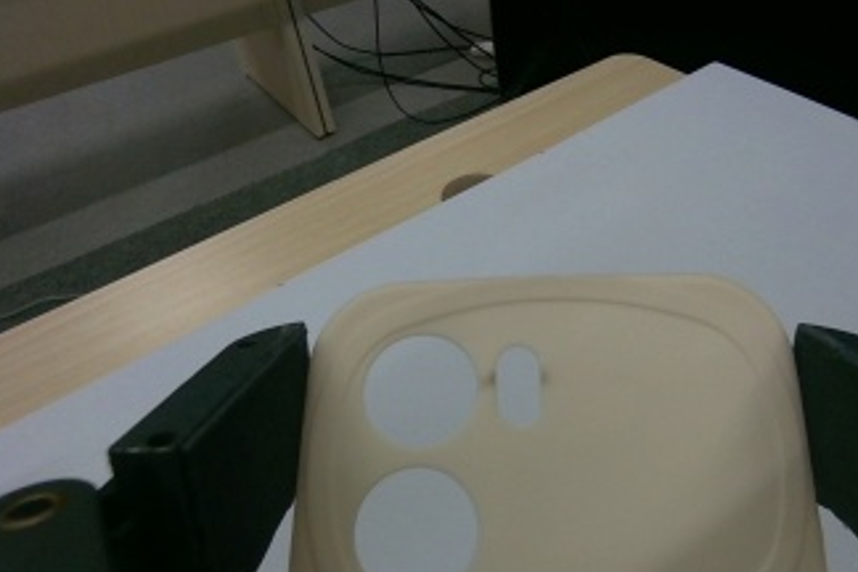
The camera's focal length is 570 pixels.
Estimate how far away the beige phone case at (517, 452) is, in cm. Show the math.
Physical size ~ 7.5 cm
Opposite edges: (303, 452), (806, 452)
Size in pixels = 806 - 303 = 503 px
Distance from the camera = focal length * physical size / size in pixels = 570 * 7.5 / 503 = 8.5 cm
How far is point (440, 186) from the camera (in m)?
0.41
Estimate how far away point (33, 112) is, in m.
1.82
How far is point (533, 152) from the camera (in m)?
0.44
